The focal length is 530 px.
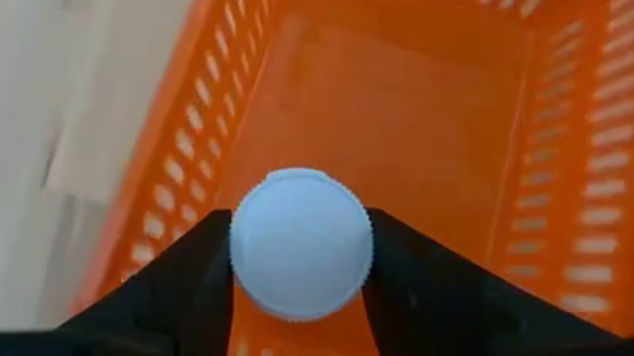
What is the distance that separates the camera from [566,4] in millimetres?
169

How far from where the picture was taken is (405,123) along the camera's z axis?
17.5 centimetres

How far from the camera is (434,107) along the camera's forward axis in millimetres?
177

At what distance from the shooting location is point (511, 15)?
18.1 cm

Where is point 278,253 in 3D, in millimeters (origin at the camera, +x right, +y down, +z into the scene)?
(-7, 14, 96)

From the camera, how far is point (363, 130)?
0.567ft

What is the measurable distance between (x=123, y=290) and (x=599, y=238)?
11.7cm

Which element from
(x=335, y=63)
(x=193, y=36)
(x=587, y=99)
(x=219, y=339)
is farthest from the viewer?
(x=335, y=63)

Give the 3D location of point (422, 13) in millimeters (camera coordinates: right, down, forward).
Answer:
(36, -57, 183)

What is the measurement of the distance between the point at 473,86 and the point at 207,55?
95mm

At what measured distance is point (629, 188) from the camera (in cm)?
13.4

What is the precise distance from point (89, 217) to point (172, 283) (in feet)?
0.333

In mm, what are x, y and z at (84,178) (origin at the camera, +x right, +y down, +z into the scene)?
(-74, 0, 161)

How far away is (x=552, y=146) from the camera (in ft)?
0.542

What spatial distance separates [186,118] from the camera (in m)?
0.126

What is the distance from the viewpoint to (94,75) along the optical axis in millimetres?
168

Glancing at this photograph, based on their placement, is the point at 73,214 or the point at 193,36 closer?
the point at 193,36

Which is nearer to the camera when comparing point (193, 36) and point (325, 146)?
point (193, 36)

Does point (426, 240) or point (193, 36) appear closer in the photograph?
point (426, 240)

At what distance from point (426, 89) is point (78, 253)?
124 mm

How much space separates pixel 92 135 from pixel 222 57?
5.8 centimetres

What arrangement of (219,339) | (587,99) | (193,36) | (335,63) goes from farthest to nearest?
(335,63), (587,99), (193,36), (219,339)

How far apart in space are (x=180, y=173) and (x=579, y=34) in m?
0.125
